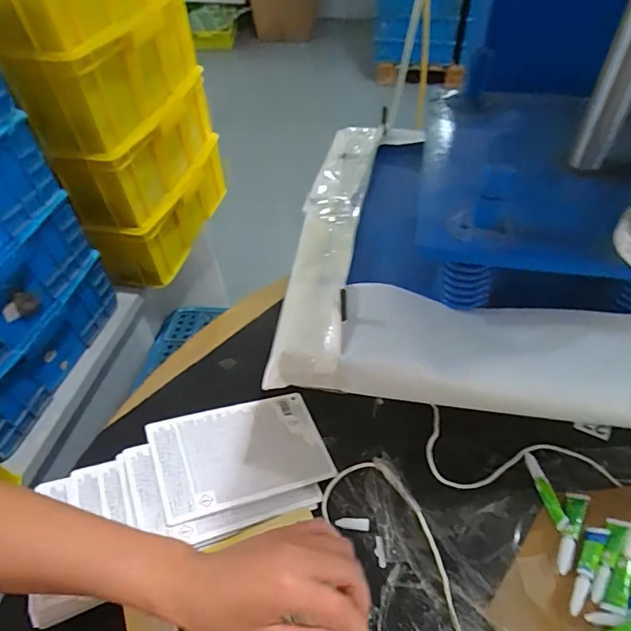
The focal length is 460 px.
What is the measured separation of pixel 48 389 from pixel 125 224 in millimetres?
311

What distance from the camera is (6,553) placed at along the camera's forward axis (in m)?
0.288

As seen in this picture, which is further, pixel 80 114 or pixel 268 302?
pixel 80 114

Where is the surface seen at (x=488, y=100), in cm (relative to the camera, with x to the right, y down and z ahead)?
(18.8, -22.8, 51.0)

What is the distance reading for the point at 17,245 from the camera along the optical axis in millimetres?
701

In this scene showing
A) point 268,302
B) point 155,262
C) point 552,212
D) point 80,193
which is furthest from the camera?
point 155,262

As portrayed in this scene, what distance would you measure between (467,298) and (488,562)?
0.800ft

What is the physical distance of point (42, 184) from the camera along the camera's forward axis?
73.1 cm

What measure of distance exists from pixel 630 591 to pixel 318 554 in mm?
278

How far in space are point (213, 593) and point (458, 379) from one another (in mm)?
233

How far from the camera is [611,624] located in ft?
1.129

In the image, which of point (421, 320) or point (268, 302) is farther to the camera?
point (268, 302)

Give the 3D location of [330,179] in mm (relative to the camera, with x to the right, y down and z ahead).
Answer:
(20, -157, 563)

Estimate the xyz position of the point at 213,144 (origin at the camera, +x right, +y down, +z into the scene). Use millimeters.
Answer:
(-220, -370, 1081)

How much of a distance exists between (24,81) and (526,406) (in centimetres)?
76.6

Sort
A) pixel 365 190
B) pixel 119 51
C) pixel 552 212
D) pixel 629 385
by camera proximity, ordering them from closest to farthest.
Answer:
pixel 629 385 < pixel 552 212 < pixel 365 190 < pixel 119 51

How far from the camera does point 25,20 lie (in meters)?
0.661

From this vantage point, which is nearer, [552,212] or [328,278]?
[552,212]

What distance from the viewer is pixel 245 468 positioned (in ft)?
1.493

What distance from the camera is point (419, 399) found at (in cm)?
38.4

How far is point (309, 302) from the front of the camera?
0.421m

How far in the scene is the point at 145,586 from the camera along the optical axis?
290mm

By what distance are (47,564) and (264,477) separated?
0.654 feet
